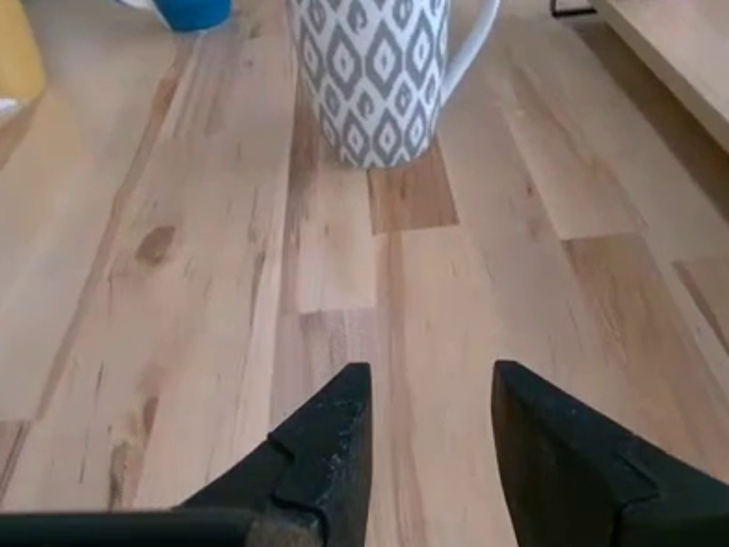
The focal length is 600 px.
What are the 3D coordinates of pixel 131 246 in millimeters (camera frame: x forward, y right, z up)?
(310, -118, 14)

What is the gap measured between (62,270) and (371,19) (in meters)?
0.191

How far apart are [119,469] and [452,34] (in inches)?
15.51

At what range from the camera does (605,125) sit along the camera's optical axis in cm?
35.3

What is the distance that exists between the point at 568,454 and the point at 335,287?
0.675 feet

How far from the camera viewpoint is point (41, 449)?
0.223m

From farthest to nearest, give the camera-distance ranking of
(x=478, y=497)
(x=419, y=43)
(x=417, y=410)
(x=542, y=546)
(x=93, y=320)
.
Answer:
(x=419, y=43)
(x=93, y=320)
(x=417, y=410)
(x=478, y=497)
(x=542, y=546)

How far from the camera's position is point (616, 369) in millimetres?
225

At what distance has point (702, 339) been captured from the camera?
0.758 ft

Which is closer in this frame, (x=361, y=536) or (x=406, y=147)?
(x=361, y=536)

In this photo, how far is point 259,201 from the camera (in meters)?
0.327

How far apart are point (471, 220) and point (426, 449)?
130 millimetres

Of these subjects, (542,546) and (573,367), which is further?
(573,367)

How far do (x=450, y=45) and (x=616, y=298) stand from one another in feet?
0.896

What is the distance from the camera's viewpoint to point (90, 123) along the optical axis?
0.414 meters

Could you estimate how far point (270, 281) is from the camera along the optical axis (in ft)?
0.917

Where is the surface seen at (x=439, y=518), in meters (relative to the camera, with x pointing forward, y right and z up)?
(0.189, 0.024, -0.078)

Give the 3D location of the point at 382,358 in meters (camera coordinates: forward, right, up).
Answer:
(0.240, 0.007, -0.034)

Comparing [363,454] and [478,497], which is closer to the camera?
[363,454]

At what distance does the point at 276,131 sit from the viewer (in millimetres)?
383

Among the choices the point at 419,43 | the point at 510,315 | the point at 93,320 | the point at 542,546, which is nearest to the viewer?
the point at 542,546

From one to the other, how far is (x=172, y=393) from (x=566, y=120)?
0.893 ft

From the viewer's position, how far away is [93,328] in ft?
0.881
